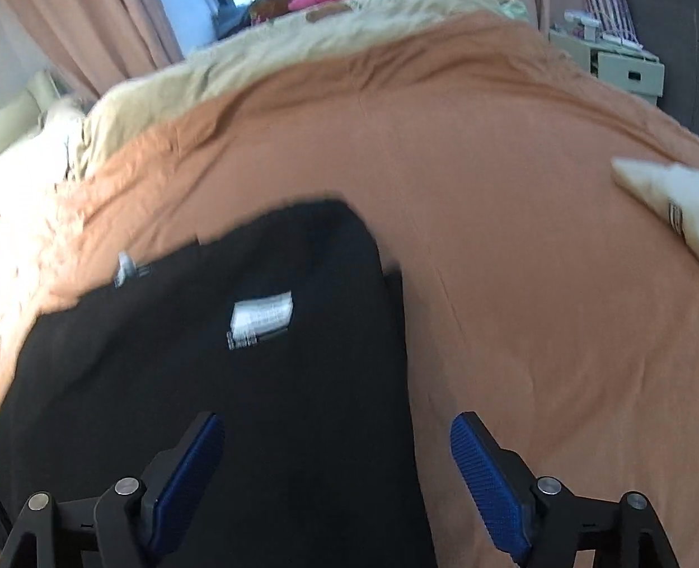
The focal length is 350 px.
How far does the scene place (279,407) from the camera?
208mm

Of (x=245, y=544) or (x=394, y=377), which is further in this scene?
(x=394, y=377)

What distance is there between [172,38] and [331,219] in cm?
144.4

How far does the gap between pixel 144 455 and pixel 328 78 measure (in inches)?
23.17

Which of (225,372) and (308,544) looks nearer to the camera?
(308,544)

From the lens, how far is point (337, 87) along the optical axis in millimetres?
530

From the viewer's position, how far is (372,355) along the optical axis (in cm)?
23.1

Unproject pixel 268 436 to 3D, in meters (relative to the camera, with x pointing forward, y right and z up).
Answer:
(0.195, -0.049, -0.091)

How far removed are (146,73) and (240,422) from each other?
1593mm

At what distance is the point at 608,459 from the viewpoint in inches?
7.47

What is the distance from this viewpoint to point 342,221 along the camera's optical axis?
0.320m

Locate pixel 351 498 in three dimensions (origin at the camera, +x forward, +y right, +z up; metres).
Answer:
(0.168, 0.002, -0.117)

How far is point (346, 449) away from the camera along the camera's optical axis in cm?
18.9

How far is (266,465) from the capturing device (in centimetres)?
18.2

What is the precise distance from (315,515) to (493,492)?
0.123m

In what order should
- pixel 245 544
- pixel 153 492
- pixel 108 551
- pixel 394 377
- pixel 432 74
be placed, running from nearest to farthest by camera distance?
pixel 108 551
pixel 153 492
pixel 245 544
pixel 394 377
pixel 432 74

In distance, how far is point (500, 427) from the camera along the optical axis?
23.3 centimetres
